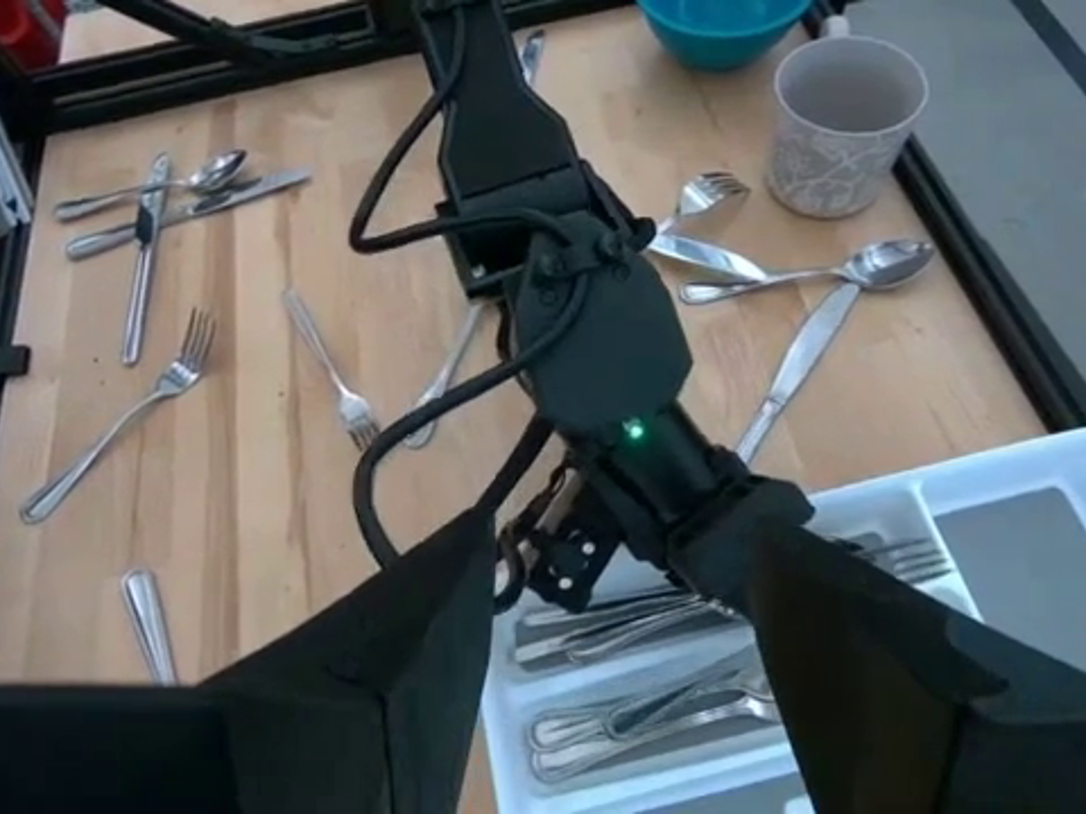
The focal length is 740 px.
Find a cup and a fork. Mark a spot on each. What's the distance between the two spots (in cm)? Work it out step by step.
Cup: pixel (851, 87), depth ≈ 54.2 cm
Fork: pixel (182, 374), depth ≈ 55.0 cm
Difference in the image plane ≈ 54.5 cm
Depth difference = 55.0 − 54.2 = 0.8 cm
Total distance = √(difference in the image plane² + depth difference²) = √(54.5² + 0.8²) = 54.5 cm
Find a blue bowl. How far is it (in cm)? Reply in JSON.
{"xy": [695, 37], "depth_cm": 60.0}
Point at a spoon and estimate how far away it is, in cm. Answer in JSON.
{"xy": [218, 170], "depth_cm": 63.8}
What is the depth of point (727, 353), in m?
0.52
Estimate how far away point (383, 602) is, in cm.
7.3
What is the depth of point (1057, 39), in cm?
188.3
